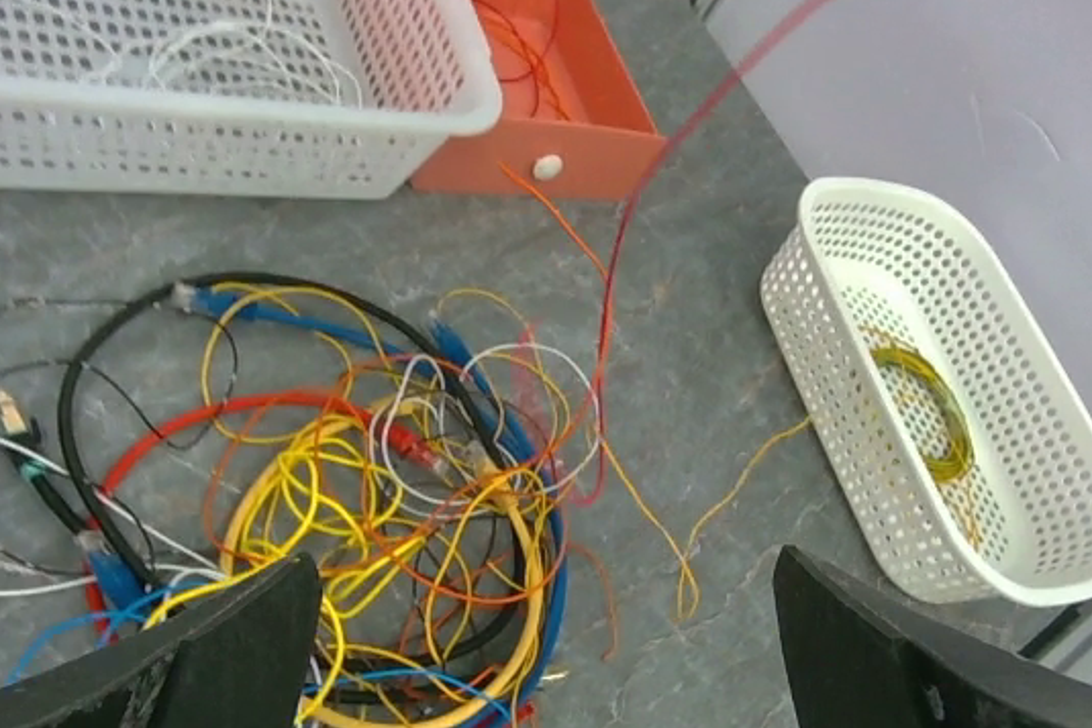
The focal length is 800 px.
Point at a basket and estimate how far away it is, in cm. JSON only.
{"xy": [880, 262], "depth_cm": 72.7}
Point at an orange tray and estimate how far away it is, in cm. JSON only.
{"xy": [576, 84], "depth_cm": 65.8}
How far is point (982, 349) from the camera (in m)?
0.70
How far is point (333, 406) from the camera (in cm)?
43.6
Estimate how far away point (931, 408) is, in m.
0.69
